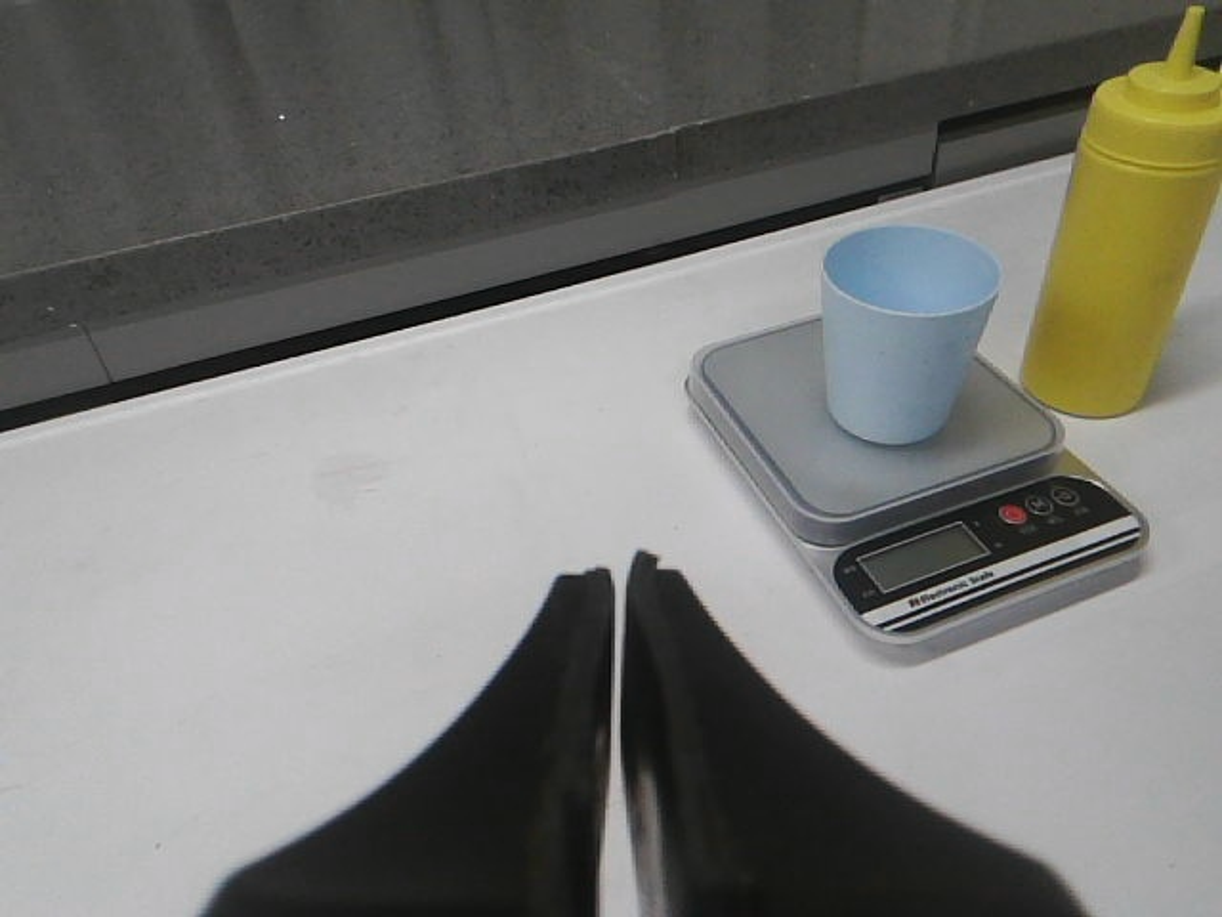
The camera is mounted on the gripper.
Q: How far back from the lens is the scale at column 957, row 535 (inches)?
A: 16.7 in.
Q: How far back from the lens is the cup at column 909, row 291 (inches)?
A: 17.7 in.
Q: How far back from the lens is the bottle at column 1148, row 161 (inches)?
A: 16.2 in.
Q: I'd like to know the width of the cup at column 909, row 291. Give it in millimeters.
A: roughly 65 mm
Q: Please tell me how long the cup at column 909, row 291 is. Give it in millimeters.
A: around 100 mm
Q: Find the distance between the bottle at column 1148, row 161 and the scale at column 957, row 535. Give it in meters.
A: They're about 0.183 m apart.
